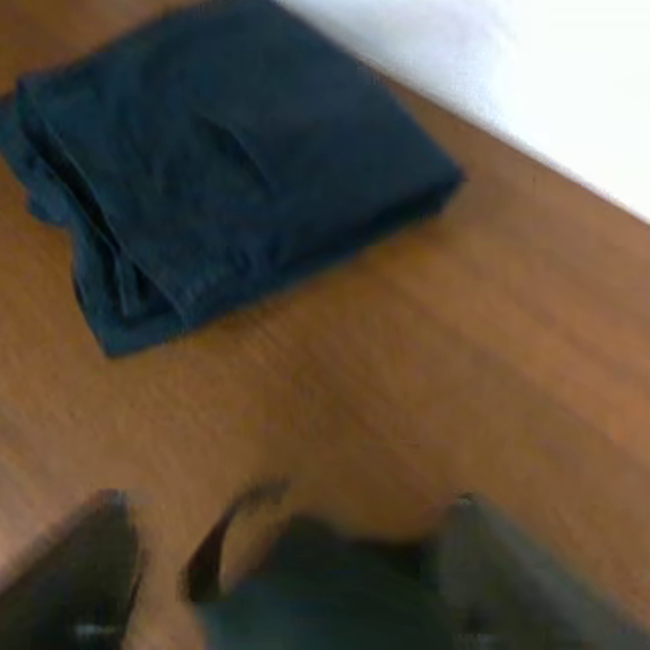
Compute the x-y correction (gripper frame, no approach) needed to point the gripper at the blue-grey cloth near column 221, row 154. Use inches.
left 1.9; down 1.4

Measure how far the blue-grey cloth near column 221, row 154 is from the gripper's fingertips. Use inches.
15.2

